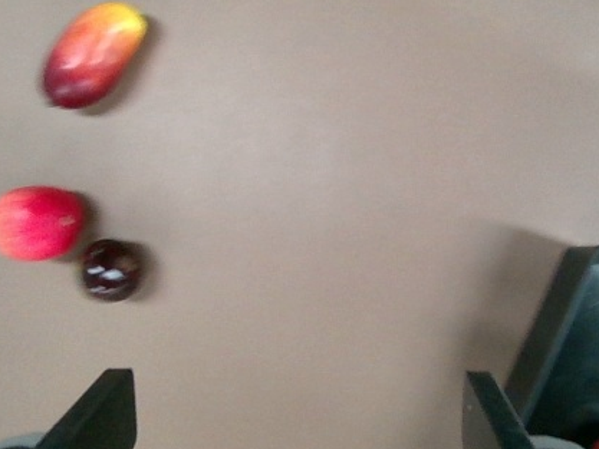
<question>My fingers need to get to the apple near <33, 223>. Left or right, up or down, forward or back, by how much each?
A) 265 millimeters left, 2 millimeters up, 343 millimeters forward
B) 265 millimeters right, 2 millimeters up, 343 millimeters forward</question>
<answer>A)</answer>
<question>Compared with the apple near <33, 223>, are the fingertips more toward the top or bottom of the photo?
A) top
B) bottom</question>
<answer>B)</answer>
